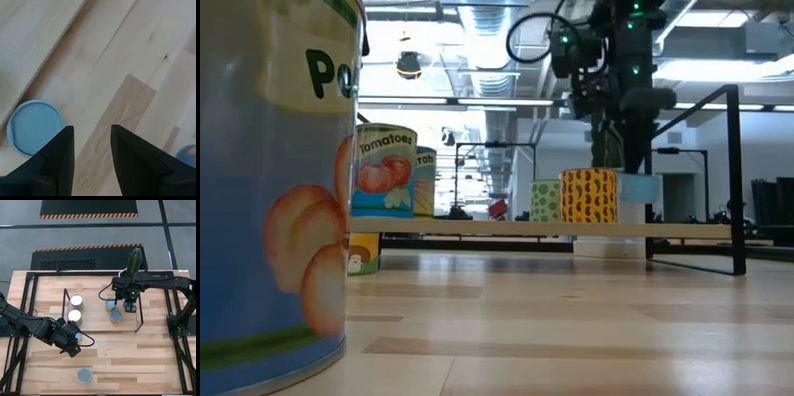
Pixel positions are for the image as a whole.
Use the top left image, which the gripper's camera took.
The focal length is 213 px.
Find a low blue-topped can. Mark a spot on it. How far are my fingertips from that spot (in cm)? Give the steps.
Where the fingertips would meet: at (92, 135), depth ≈ 11.0 cm
Low blue-topped can: at (33, 126), depth ≈ 24.5 cm
Ahead = object depth - fingertip depth = 24.5 - 11.0 = 13.5 cm
Right of the fingertips ≈ -5.6 cm
Down from the fingertips ≈ 1.4 cm
Straight-line distance = √(ahead² + right² + down²) = √(13.5² + (-5.6)² + 1.4²) = 14.7 cm
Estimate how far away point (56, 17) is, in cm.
24.2
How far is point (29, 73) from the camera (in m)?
0.23
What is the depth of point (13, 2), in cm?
24.0
